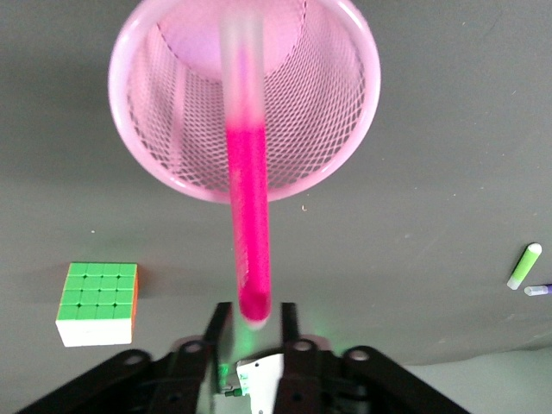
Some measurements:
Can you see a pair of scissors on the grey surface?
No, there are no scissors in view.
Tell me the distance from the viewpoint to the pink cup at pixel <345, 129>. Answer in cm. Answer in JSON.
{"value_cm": 13.3}
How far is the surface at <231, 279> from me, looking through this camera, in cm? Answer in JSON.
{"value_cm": 38.5}
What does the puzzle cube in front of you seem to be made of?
Plastic
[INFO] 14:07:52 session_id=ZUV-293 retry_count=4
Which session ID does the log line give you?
ZUV-293
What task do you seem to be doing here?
Putting markers into a pink mesh holder
